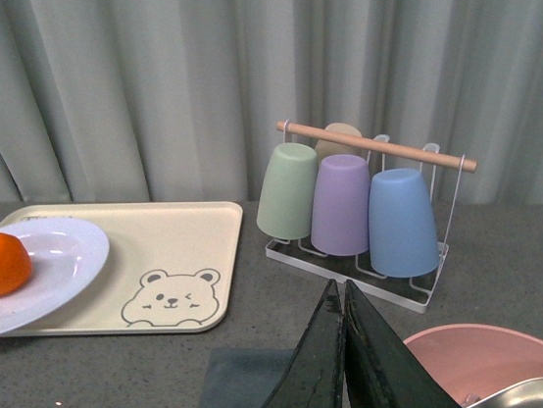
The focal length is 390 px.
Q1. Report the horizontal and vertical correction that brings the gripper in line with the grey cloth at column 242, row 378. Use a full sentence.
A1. Move 6.3 centimetres left and 26.7 centimetres down to align with the grey cloth at column 242, row 378.

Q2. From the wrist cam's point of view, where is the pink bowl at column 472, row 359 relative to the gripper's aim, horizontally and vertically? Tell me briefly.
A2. Just 13.6 centimetres right and 20.4 centimetres down.

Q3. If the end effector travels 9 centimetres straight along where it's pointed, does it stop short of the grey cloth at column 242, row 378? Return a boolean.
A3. True

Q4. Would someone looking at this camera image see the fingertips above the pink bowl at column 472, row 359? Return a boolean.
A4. True.

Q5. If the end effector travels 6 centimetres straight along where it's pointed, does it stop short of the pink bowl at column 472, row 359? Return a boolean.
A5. True

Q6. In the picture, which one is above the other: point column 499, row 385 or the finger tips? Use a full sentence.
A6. The finger tips appear above point column 499, row 385 in the picture.

